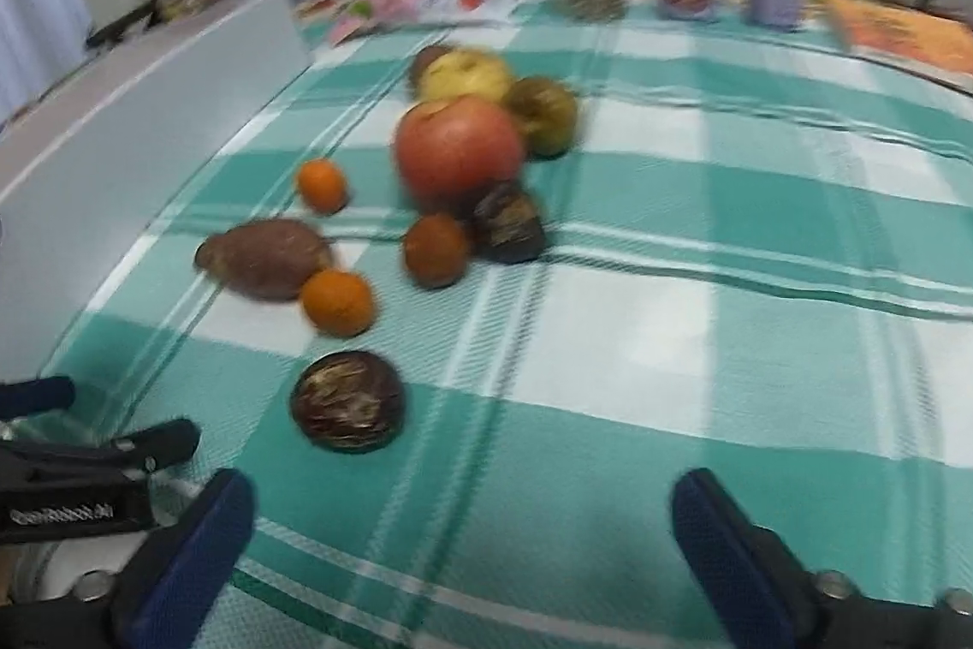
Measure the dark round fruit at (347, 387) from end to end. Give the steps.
Real size ≈ 3.7 cm
Edges: (347, 350), (347, 453)
Apparent size = 453 − 350 = 103 px
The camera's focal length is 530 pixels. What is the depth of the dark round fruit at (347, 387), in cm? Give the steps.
Depth = focal length × real size / apparent size = 530 × 3.7 / 103 = 19.0 cm
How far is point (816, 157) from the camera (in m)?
0.26
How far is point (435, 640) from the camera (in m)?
0.14
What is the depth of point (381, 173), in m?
0.32
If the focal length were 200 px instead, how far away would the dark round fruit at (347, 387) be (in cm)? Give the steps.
Depth = focal length × real size / apparent size = 200 × 3.7 / 103 = 7.2 cm
